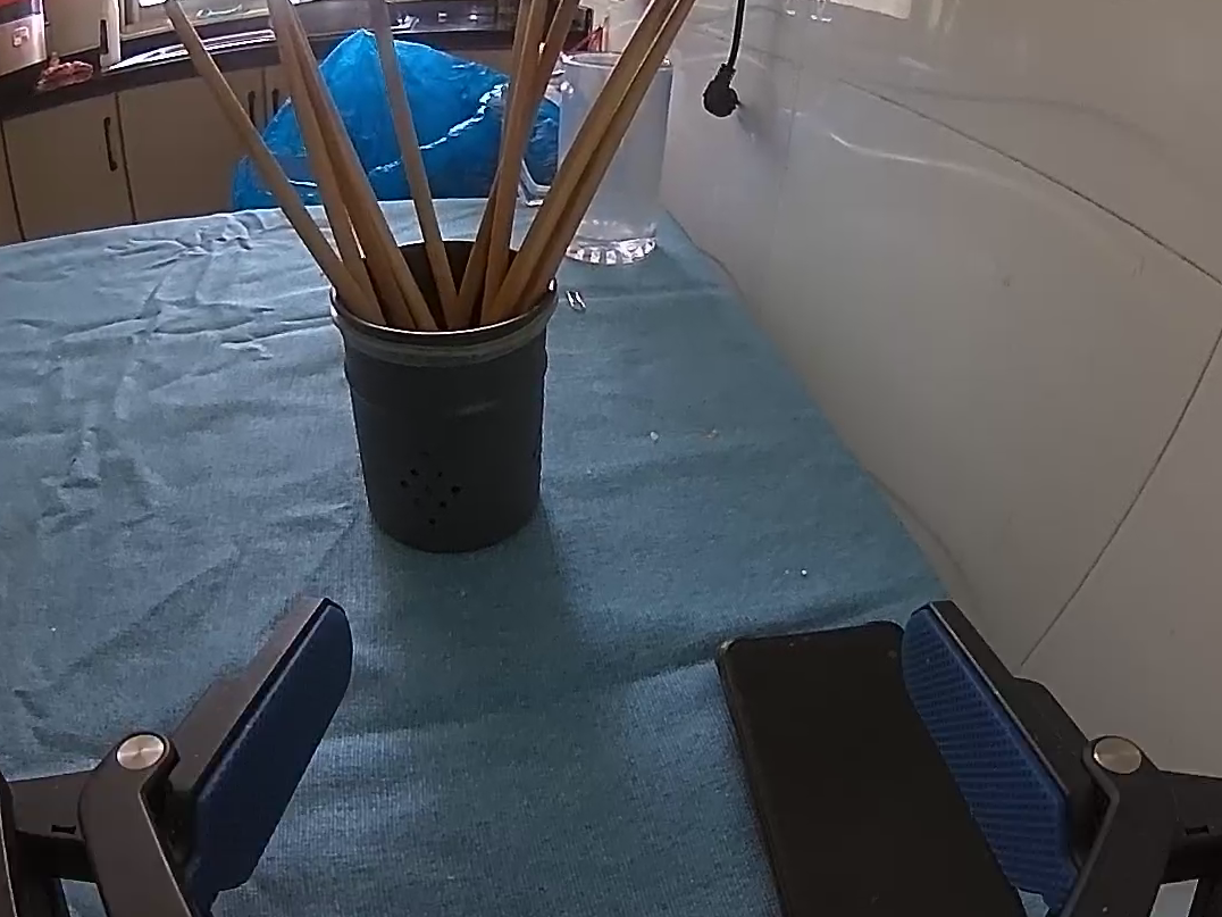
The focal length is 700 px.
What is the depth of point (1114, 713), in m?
0.28
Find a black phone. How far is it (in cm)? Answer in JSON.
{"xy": [868, 849], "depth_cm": 16.7}
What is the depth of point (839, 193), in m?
0.53
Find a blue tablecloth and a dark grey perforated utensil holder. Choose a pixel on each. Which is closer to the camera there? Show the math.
Blue tablecloth: pixel (73, 417), depth ≈ 29.7 cm
Dark grey perforated utensil holder: pixel (450, 417), depth ≈ 22.8 cm
Depths: 22.8 < 29.7
Closer to the camera: dark grey perforated utensil holder
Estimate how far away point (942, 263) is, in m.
0.42
